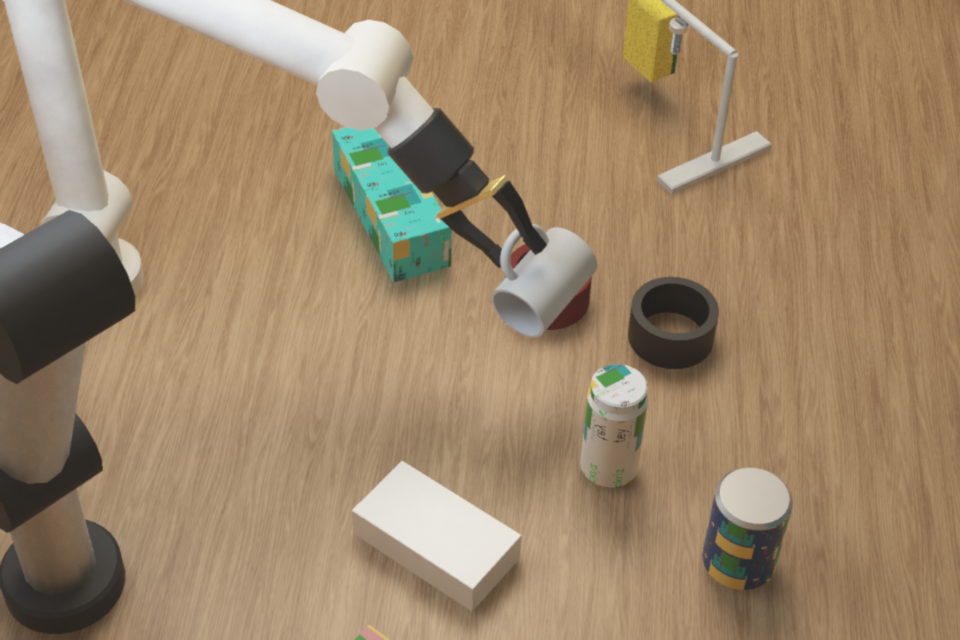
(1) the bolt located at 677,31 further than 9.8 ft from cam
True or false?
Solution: False.
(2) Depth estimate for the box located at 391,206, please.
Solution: 6.1 ft.
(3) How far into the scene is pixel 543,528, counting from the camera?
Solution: 5.3 ft.
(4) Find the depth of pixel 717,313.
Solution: 5.8 ft.
